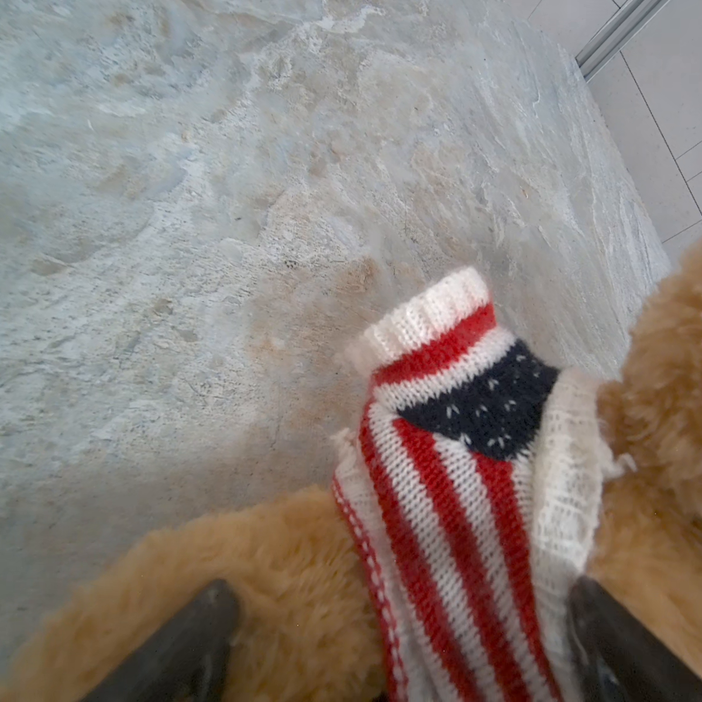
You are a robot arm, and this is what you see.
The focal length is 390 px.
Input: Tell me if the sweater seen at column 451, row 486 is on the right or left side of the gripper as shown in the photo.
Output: Right.
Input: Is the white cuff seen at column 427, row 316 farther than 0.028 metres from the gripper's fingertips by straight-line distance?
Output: Yes.
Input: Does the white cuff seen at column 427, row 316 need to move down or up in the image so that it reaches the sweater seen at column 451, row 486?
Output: Down.
